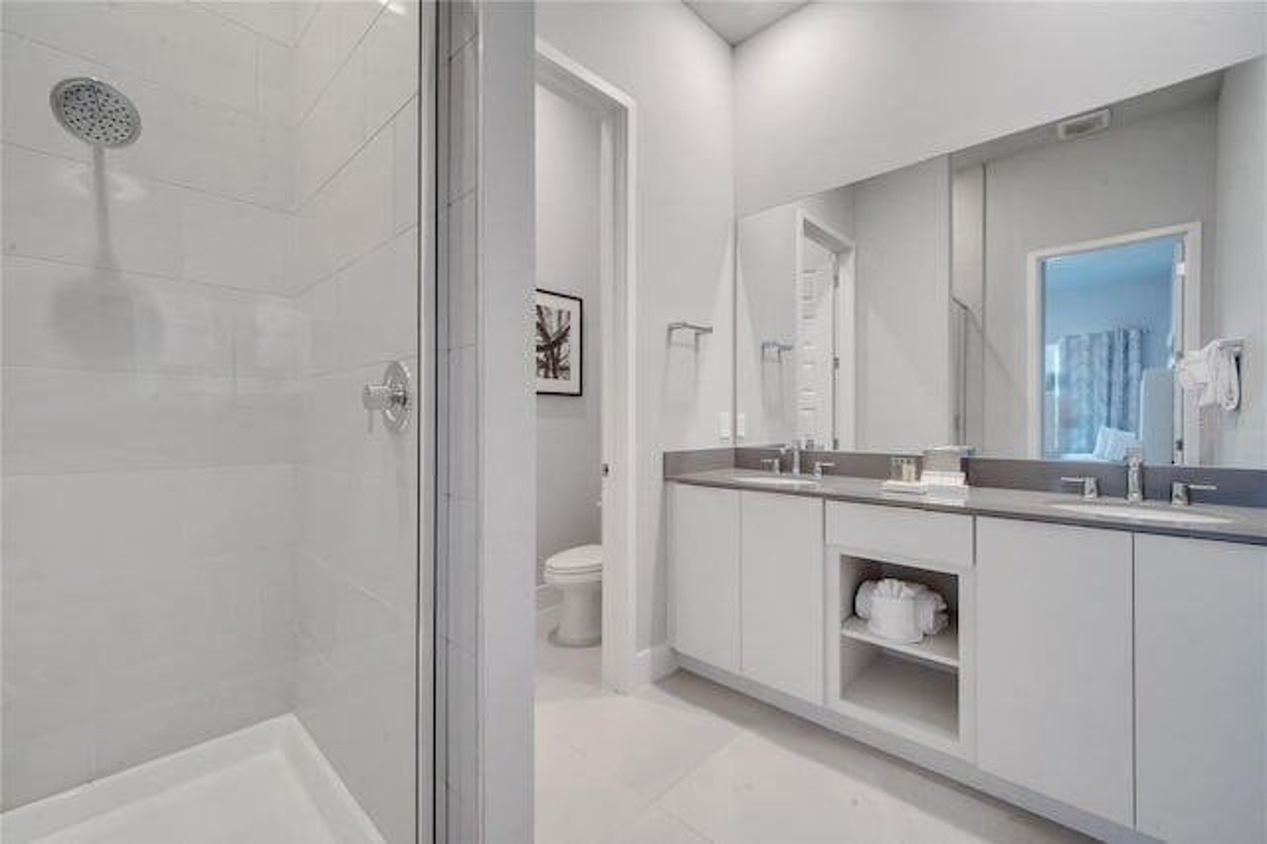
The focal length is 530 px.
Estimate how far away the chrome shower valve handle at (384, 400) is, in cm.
103.2
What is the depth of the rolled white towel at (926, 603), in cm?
170.7
